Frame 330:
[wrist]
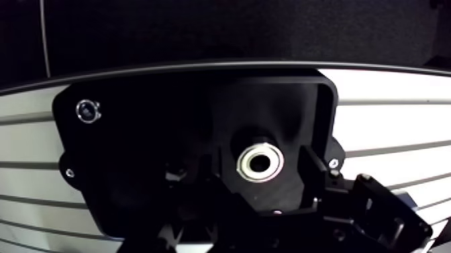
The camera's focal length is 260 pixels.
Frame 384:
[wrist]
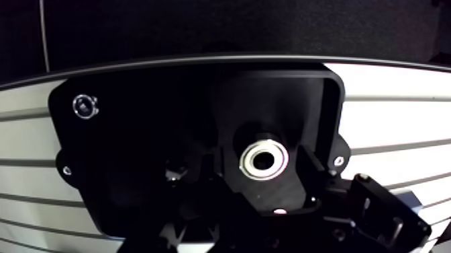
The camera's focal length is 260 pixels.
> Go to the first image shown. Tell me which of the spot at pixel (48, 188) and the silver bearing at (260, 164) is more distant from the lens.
the spot at pixel (48, 188)
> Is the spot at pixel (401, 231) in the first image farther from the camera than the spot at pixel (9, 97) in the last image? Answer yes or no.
no
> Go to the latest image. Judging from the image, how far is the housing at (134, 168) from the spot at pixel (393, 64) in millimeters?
approximately 215 mm
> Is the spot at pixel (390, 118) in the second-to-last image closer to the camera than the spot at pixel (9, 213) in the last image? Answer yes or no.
yes
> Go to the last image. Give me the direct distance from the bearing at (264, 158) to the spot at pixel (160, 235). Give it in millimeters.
approximately 106 mm
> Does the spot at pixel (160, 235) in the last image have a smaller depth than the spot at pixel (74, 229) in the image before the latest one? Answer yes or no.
yes
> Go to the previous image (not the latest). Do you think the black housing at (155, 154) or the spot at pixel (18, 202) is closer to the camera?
the black housing at (155, 154)
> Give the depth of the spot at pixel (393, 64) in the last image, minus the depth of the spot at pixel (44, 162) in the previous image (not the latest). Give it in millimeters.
-44 mm
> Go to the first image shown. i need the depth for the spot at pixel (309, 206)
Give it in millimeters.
approximately 212 mm
